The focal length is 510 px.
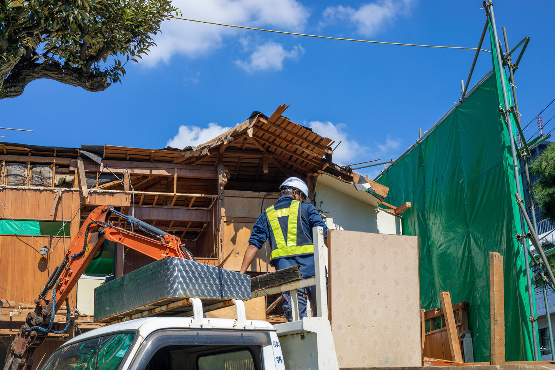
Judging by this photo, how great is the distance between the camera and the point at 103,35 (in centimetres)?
845

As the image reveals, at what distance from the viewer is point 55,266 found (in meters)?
11.6

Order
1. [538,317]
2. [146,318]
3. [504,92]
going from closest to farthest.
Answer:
[146,318], [504,92], [538,317]

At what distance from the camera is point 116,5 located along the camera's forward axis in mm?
8469

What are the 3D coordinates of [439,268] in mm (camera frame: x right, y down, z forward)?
(4056, 2100, 12711)

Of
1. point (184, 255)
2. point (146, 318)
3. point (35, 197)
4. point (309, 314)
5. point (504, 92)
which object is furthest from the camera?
point (35, 197)

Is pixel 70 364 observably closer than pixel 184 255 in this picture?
Yes

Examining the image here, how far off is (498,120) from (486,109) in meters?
0.61

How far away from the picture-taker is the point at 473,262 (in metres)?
11.1

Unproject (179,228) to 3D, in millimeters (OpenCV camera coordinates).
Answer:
(-3026, 1346, 15719)

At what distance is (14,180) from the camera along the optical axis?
12.0 m

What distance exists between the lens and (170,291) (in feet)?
11.1

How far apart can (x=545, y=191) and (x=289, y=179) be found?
1011 centimetres

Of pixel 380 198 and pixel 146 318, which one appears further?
pixel 380 198

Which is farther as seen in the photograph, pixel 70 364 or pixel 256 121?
pixel 256 121

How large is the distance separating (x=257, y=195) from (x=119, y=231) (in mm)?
4991

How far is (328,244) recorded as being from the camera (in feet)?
13.7

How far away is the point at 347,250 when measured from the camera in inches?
164

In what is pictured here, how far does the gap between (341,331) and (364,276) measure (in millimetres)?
479

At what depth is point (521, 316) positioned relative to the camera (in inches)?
340

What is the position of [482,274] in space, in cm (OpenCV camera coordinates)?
(432, 188, 1066)

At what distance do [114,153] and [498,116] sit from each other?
8759 mm

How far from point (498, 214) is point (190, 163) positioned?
7.47 meters
